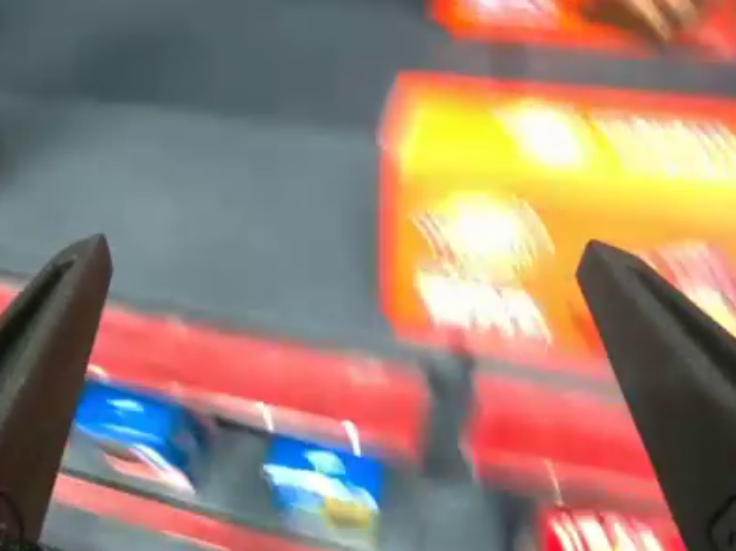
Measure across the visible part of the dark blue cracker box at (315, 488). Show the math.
Physical size: about 10.6 cm
Endpoints: (265, 475), (379, 505)
Size in pixels = sqrt((379 - 265)^2 + (505 - 475)^2) = 118 px
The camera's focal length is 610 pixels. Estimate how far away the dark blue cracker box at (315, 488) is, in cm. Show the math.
Depth = focal length * physical size / size in pixels = 610 * 10.6 / 118 = 54.8 cm
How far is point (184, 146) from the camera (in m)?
0.374
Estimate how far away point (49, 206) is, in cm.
35.3
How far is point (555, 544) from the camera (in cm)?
50.8
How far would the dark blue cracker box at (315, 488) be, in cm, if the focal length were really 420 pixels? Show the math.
Depth = focal length * physical size / size in pixels = 420 * 10.6 / 118 = 37.7 cm
